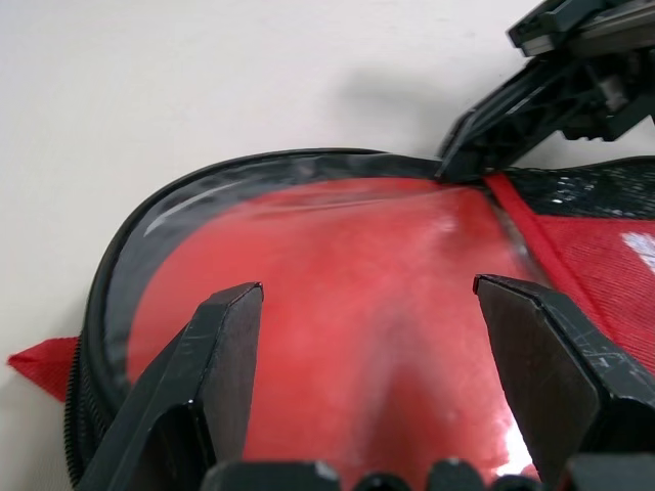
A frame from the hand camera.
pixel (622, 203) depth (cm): 16
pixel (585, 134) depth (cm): 18
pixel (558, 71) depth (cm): 16
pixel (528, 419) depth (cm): 8
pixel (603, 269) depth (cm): 14
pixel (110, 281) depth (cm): 13
